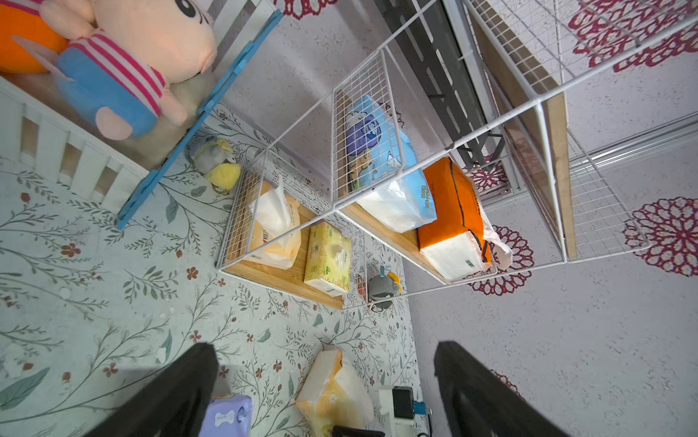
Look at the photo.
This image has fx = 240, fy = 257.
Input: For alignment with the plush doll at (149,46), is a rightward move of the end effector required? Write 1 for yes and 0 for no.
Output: 0
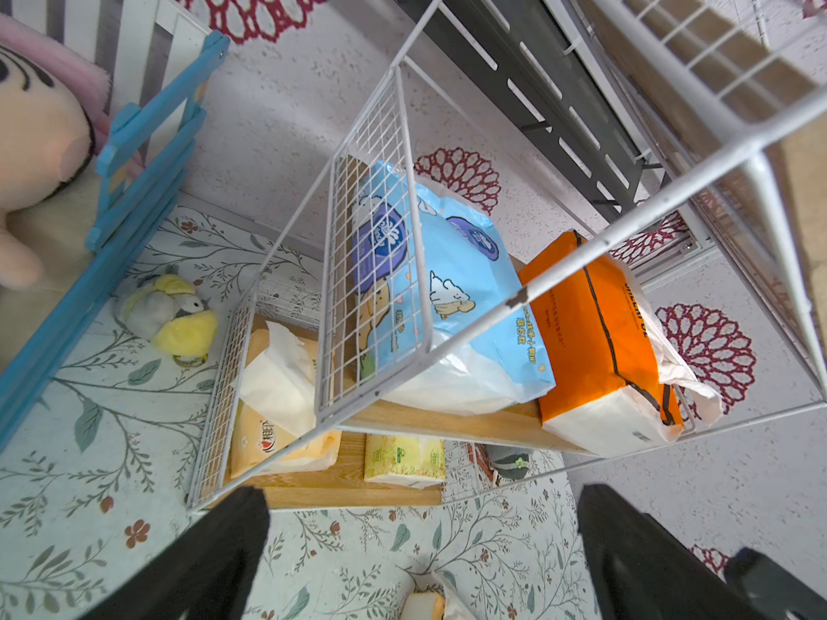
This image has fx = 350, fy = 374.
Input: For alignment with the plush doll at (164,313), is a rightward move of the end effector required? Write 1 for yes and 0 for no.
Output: 0
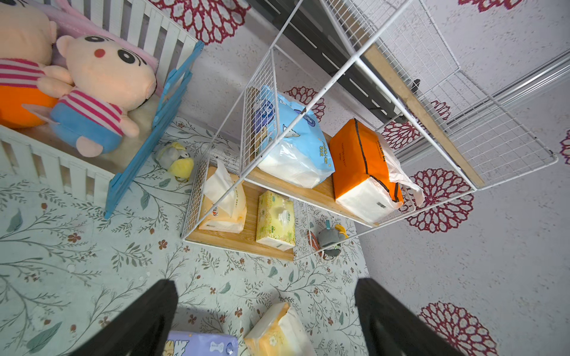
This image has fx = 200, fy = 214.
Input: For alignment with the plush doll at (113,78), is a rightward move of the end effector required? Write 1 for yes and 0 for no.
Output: 0
